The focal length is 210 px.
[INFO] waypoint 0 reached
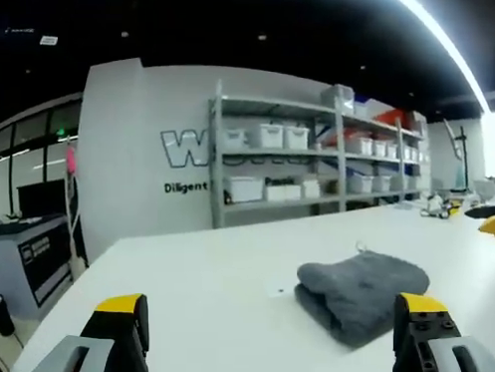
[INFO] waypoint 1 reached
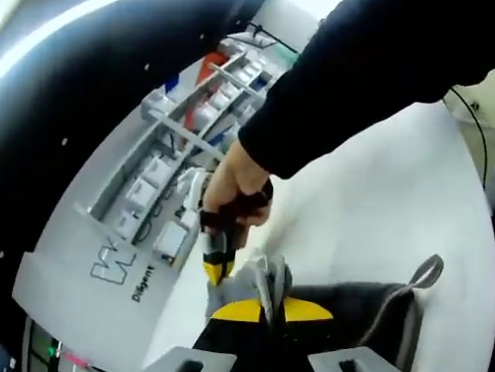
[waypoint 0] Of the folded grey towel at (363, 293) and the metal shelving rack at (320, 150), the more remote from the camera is the metal shelving rack.
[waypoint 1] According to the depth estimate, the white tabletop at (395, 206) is 0.16 m from the camera.
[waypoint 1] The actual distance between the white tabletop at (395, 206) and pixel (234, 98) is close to 3.49 m.
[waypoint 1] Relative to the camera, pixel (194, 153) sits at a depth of 3.21 m.
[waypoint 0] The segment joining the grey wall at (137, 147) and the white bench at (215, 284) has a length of 2.32 m.
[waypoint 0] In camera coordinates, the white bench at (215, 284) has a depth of 0.40 m.
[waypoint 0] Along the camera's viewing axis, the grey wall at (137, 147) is 2.23 m out.
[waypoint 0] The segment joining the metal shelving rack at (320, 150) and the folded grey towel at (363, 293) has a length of 2.32 m.
